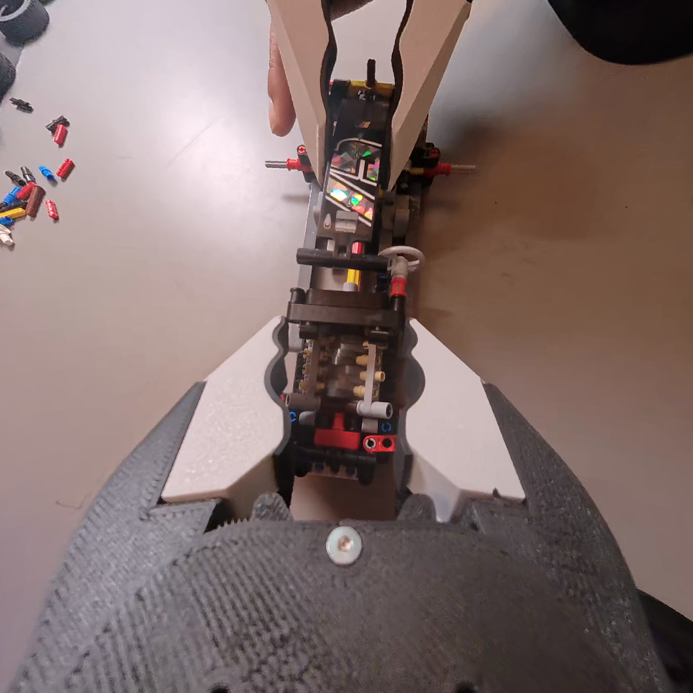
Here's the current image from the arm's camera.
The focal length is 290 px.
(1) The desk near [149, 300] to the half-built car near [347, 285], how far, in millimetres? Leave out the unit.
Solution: 144
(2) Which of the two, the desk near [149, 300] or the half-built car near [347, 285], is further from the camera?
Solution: desk
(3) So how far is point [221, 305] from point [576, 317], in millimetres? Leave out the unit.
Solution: 223
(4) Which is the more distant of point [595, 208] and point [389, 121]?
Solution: point [595, 208]
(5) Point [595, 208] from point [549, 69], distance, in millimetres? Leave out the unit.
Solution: 116
